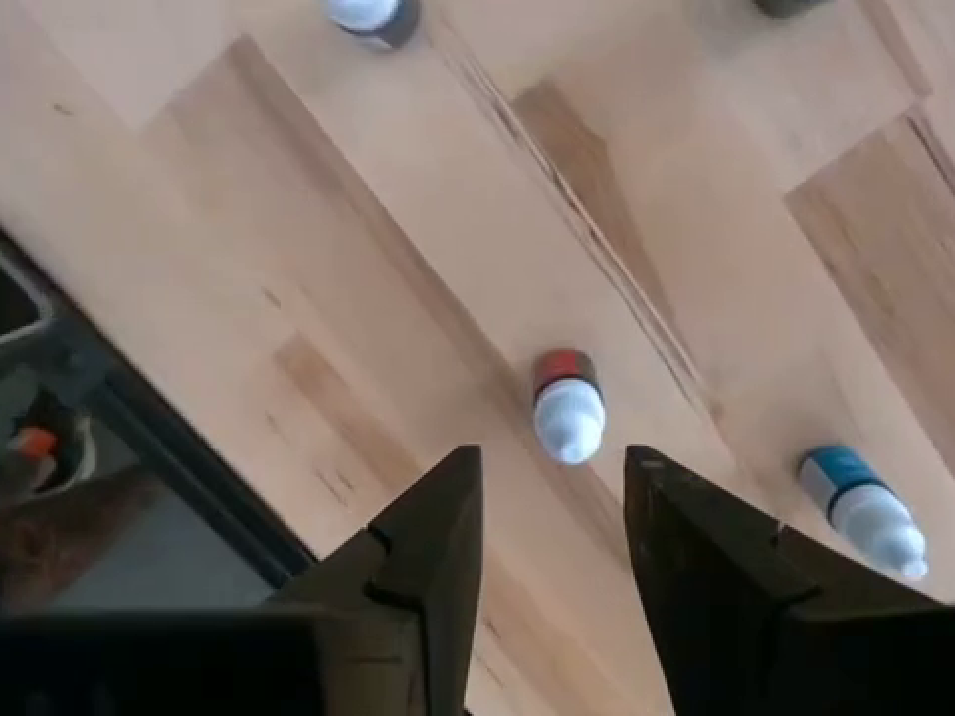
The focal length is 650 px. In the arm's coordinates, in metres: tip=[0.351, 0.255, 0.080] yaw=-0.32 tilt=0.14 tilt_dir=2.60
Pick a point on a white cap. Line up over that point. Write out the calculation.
White cap: pixel (570, 404)
Going straight down, the gripper lands at: (570, 333)
Offset right in the image: about 0.002 m
Offset up in the image: about -0.008 m
Image right, in the arm's axes = (cos(yaw), sin(yaw)) = (cos(-0.32), sin(-0.32)) = (0.949, -0.315)
Image up, in the arm's axes = (-sin(yaw), cos(yaw)) = (0.315, 0.949)
Move = offset right * image right + offset up * image up = 0.002 * (0.949, -0.315) + (-0.008) * (0.315, 0.949) = (-0.001, -0.008) m
Target = tip + move = (0.351, 0.255) + (-0.001, -0.008) = (0.350, 0.247) m
Length of the move = sqrt((-0.001)^2 + (-0.008)^2) = 0.008 m
Lined up before the move (within 0.02 m)? 0.008 < 0.02, so yes
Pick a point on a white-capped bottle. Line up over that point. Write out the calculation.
White-capped bottle: pixel (866, 510)
Going straight down, the gripper lands at: (570, 333)
Offset right in the image: about 0.079 m
Offset up in the image: about -0.039 m
Image right, in the arm's axes = (cos(yaw), sin(yaw)) = (cos(-0.32), sin(-0.32)) = (0.949, -0.315)
Image up, in the arm's axes = (-sin(yaw), cos(yaw)) = (0.315, 0.949)
Move = offset right * image right + offset up * image up = 0.079 * (0.949, -0.315) + (-0.039) * (0.315, 0.949) = (0.063, -0.062) m
Target = tip + move = (0.351, 0.255) + (0.063, -0.062) = (0.414, 0.193) m
Length of the move = sqrt(0.063^2 + (-0.062)^2) = 0.088 m
Lined up before the move (within 0.02 m)? 0.088 >= 0.02, so no
